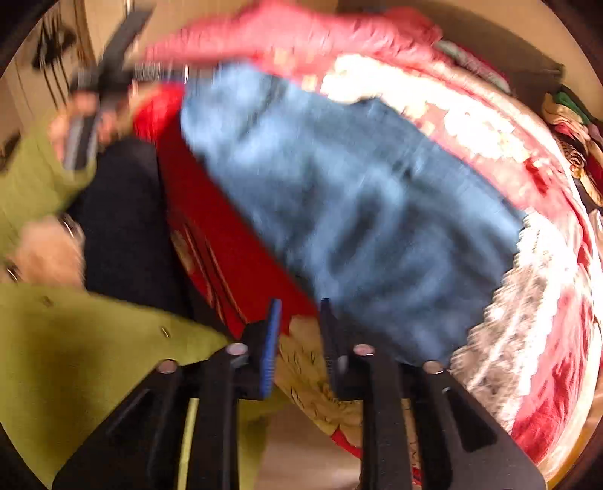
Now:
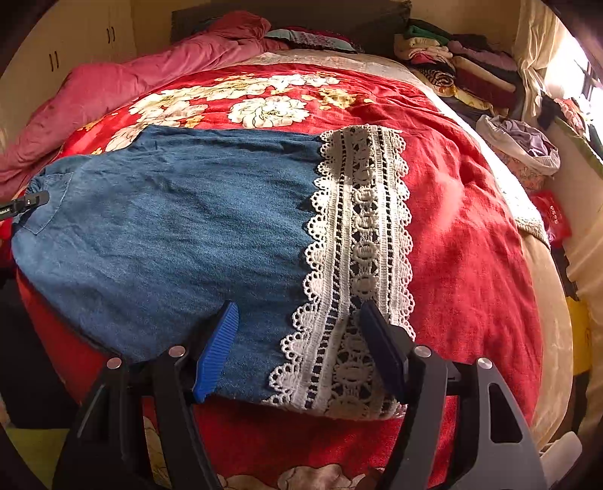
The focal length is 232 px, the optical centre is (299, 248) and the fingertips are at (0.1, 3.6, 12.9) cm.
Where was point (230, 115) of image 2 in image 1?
[444, 126]
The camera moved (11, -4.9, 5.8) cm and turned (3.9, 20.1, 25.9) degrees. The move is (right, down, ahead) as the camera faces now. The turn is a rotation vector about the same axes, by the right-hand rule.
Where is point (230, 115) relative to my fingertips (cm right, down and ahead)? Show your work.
Same point in image 1: (444, 126)
Lens distortion: too large to triangulate
Depth ~ 25.4 cm
Right of the camera ~ -8.8 cm
Down from the camera ~ -17.1 cm
Offset = (right, down, depth) - fingertips = (-8.8, -17.1, 25.4) - (0.1, 3.6, 12.9) = (-8.9, -20.7, 12.5) cm
Would closing now pinch that exact spot? no
